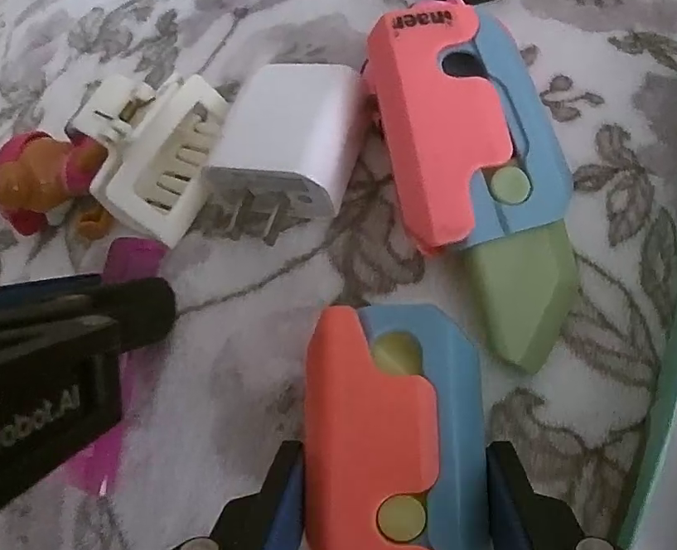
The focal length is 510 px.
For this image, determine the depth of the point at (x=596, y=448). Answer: 0.110 metres.
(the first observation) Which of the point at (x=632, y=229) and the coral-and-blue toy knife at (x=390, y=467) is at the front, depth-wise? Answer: The coral-and-blue toy knife at (x=390, y=467).
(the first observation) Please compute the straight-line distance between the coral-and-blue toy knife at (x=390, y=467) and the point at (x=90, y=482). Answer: 0.093 metres.
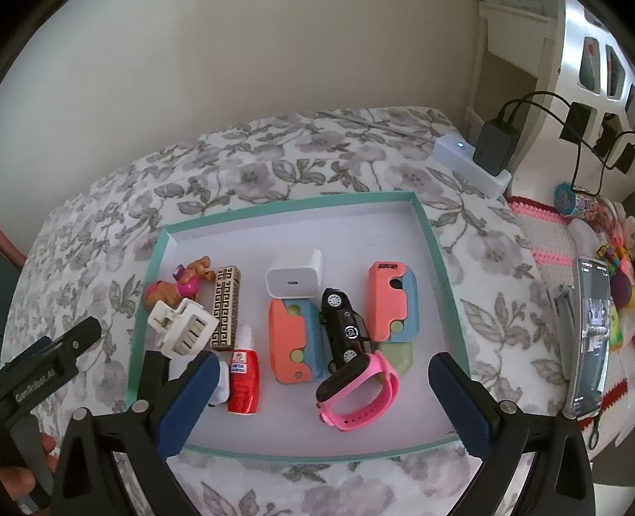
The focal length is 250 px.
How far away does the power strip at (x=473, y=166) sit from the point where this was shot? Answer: 0.264 metres.
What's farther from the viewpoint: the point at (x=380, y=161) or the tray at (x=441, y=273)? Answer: The point at (x=380, y=161).
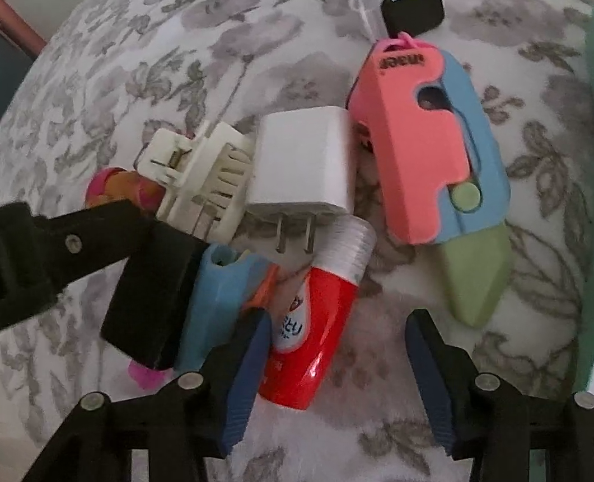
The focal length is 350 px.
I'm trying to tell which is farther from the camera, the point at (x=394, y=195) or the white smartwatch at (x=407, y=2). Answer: The white smartwatch at (x=407, y=2).
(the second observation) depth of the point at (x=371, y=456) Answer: 0.126 metres.
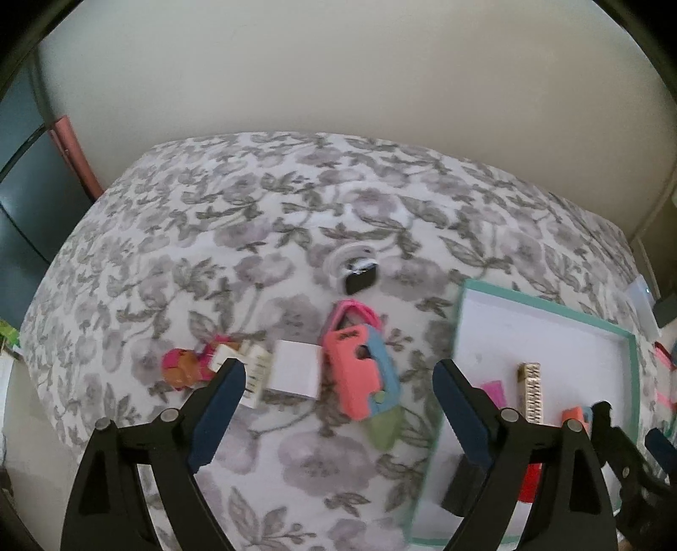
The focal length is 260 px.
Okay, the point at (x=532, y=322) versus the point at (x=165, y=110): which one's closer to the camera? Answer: The point at (x=532, y=322).
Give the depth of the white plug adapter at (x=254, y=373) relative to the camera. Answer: 0.195 metres.
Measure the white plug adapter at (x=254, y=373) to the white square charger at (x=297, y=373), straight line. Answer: 0.037 metres.
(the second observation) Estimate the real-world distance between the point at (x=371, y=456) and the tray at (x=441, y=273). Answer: 0.153 metres.
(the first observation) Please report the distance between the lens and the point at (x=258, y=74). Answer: 0.152 metres.
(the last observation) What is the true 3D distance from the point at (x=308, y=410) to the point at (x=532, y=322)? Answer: 0.238 metres.
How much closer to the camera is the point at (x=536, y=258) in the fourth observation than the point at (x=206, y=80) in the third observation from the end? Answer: 0.125 metres.
